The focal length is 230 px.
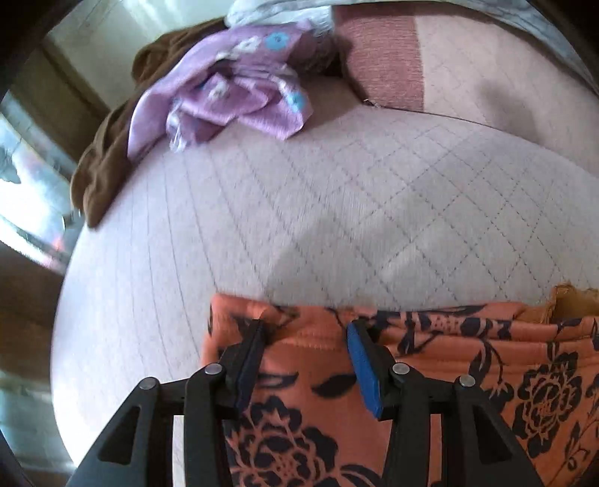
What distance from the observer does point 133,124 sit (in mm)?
208

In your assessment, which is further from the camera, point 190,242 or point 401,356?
point 190,242

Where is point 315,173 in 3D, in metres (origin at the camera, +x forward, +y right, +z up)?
(0.185, 0.012, 0.073)

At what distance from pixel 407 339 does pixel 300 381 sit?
0.202 feet

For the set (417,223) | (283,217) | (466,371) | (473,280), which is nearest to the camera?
(466,371)

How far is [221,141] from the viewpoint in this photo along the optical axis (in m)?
0.23

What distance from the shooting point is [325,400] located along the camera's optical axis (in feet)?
0.35

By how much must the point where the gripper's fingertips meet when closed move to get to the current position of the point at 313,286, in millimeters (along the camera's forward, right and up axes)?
(17, 7, 20)

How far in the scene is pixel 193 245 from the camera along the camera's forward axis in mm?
186

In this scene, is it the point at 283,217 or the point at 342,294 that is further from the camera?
the point at 283,217

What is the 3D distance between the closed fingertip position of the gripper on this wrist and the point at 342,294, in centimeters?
3.1

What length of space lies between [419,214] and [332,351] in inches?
4.38

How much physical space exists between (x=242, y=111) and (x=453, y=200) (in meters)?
0.21

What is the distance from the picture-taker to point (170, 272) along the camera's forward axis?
0.18m

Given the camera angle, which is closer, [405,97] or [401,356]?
[401,356]

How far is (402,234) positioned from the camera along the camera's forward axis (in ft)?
0.48

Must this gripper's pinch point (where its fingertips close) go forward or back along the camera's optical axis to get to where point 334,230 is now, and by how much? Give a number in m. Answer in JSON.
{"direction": "forward", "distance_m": 0.030}

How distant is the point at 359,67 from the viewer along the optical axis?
217 mm

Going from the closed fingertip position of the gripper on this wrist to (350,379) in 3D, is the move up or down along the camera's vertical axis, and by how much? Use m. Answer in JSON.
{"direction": "down", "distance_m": 0.027}

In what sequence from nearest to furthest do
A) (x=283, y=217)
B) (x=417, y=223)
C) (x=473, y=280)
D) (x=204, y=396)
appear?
(x=204, y=396) < (x=473, y=280) < (x=417, y=223) < (x=283, y=217)

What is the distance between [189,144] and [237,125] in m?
0.07

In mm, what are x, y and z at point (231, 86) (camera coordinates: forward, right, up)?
(177, -71, 176)

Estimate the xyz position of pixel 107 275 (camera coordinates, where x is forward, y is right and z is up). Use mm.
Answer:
(215, -247, -20)

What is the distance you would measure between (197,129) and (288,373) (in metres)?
0.26

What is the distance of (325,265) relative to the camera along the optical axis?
151 millimetres

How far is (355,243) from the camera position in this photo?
0.15 metres

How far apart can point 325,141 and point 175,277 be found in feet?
0.62
